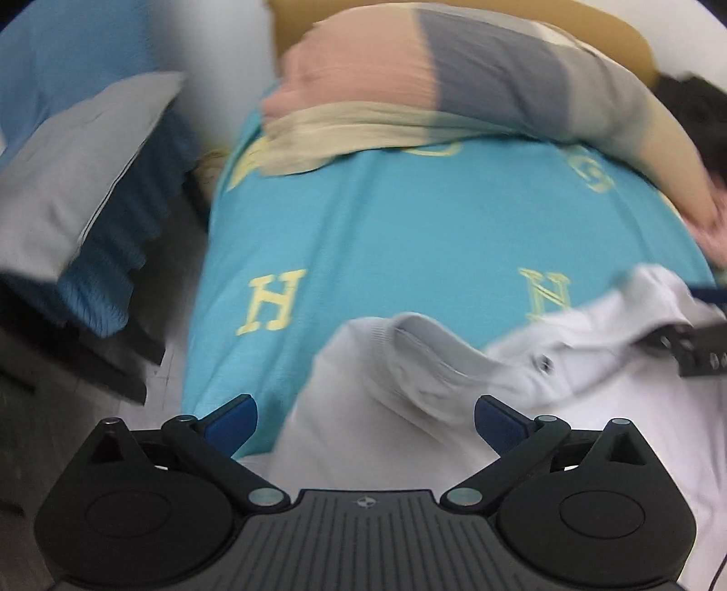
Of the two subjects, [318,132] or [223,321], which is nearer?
[223,321]

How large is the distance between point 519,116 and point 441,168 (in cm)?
11.2

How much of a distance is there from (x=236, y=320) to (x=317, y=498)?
0.436 feet

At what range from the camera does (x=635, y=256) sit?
206mm

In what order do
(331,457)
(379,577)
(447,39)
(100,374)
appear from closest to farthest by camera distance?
(379,577), (331,457), (447,39), (100,374)

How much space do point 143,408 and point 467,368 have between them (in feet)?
2.072

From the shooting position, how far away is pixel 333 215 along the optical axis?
0.201 metres

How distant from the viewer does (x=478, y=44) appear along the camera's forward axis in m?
0.208

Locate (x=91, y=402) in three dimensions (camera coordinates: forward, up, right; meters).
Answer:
(0.520, -0.176, -0.573)

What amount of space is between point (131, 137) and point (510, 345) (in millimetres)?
480

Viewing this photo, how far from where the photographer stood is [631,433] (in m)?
0.073

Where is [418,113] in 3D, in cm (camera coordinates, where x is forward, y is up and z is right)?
(23.4, 16.3, 4.2)

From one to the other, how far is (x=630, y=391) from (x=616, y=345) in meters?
0.030

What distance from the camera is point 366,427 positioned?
142 mm

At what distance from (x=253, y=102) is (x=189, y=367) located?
29.09 inches

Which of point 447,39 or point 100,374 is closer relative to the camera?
point 447,39

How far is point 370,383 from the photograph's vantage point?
0.491ft

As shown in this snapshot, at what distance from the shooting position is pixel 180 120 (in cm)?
48.7

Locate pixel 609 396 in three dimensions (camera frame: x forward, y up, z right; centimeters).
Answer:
(14.8, -4.3, 13.4)

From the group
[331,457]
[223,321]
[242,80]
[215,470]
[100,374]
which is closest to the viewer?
[215,470]

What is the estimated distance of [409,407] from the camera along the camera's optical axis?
0.143 m

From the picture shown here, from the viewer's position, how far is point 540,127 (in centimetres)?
25.7

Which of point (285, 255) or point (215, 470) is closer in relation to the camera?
point (215, 470)
